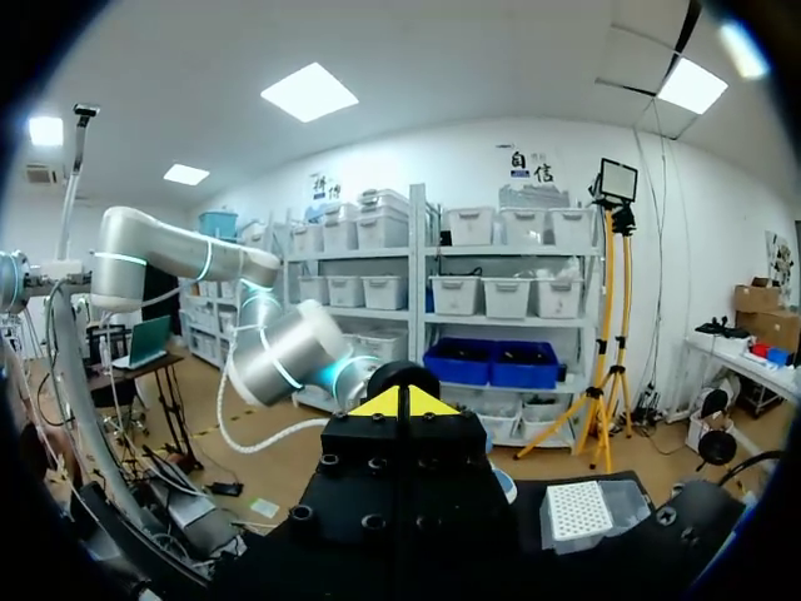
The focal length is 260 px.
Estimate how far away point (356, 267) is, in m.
2.36
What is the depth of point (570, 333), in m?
1.77
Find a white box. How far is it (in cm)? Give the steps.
Pixel: (454, 291)
Endpoints: (434, 295), (477, 295)
Apparent size = 477 - 434 = 43 px
Real size: about 25.4 cm
Distance from the camera = focal length * real size / apparent size = 260 * 25.4 / 43 = 153.6 cm
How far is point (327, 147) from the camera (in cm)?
250.7
